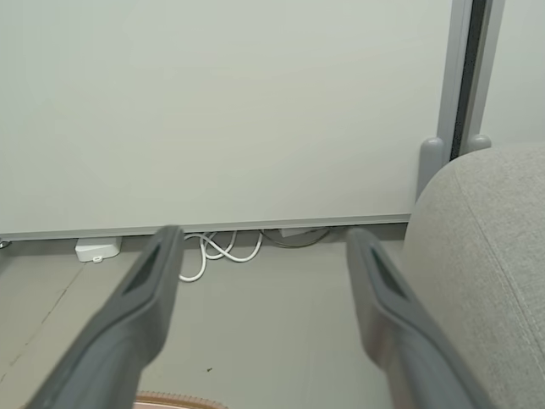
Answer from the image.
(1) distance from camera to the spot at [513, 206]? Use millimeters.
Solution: 363 millimeters
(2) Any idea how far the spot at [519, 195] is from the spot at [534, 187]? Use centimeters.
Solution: 1.8 centimeters
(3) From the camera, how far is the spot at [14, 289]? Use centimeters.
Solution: 87.0 centimeters
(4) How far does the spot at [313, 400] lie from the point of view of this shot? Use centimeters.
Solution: 59.4 centimeters
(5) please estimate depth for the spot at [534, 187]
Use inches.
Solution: 14.8 inches
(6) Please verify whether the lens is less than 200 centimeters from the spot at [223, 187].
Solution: Yes
